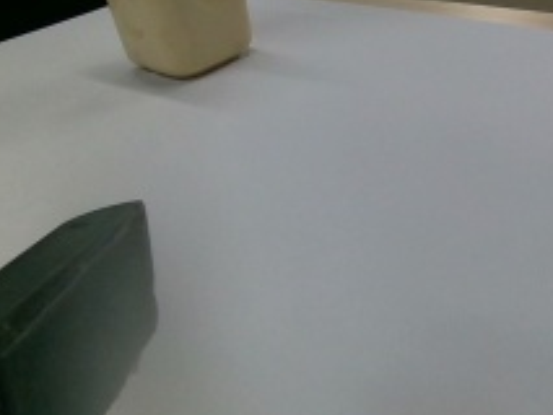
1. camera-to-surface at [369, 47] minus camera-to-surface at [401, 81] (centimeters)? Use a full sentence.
Compared with the surface at [401, 81], the surface at [369, 47] is farther from the lens by 6.0 centimeters.
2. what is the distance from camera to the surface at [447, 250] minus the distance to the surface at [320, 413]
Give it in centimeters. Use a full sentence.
Relative to the camera, the surface at [447, 250] is deeper than the surface at [320, 413] by 4.8 centimeters.
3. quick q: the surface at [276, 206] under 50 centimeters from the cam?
Yes
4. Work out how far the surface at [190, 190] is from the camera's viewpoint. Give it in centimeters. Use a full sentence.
From the viewpoint of this photo, the surface at [190, 190] is 30.2 centimeters away.
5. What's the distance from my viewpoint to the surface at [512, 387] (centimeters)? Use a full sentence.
The distance between the camera and the surface at [512, 387] comes out to 16.9 centimeters.
